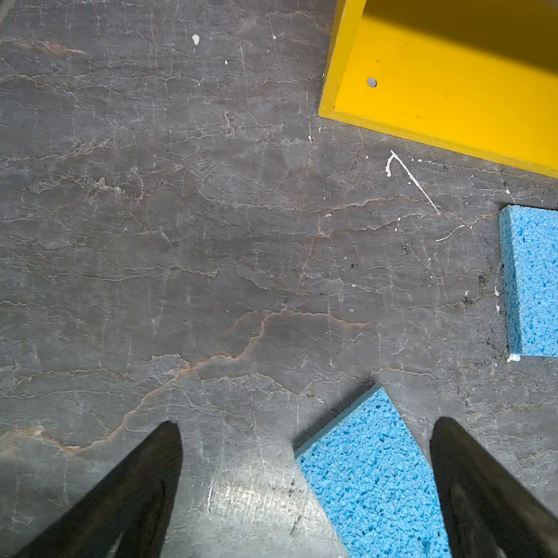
Which side edge of the image, right or left, would the blue sponge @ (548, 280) reach first if pushed sideways along the shortest route out?
right
Which side of the image centre is crowded by the blue sponge, left or right?
right
